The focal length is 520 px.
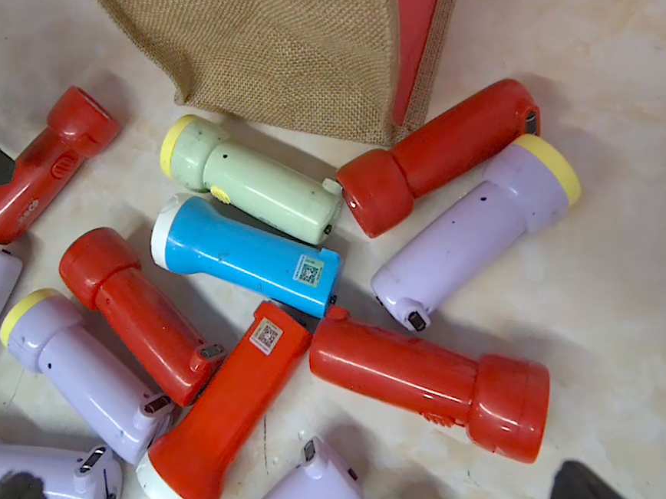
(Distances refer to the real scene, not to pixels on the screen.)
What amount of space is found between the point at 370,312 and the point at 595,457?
0.444 feet

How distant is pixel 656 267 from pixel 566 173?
0.247ft

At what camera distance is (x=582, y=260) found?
1.020 feet

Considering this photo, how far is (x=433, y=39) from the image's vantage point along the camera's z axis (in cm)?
35.4

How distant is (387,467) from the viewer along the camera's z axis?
305 mm

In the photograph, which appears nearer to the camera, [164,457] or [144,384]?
[164,457]

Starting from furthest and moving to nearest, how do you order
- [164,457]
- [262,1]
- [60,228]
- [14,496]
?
1. [60,228]
2. [164,457]
3. [262,1]
4. [14,496]

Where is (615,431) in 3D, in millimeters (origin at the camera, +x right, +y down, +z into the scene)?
(146, 87, 288)

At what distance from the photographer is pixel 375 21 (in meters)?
0.243

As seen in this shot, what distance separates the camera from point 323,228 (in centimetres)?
31.5

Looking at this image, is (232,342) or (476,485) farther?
(232,342)

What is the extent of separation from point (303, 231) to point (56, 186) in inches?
7.90

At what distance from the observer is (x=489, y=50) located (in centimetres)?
35.1

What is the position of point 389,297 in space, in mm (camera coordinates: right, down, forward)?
(30, 24, 293)

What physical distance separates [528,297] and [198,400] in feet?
0.668

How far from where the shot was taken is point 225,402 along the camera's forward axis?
29.6 cm

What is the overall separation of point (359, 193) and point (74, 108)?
223mm

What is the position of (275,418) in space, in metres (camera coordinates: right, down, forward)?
(-0.037, 0.095, 0.321)

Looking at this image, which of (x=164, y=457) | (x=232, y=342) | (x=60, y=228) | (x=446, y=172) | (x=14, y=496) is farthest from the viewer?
(x=60, y=228)

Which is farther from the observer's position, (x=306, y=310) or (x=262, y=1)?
(x=306, y=310)

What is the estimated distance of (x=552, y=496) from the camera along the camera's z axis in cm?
10.6

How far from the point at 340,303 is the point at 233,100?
0.507 ft

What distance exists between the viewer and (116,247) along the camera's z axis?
1.084 ft
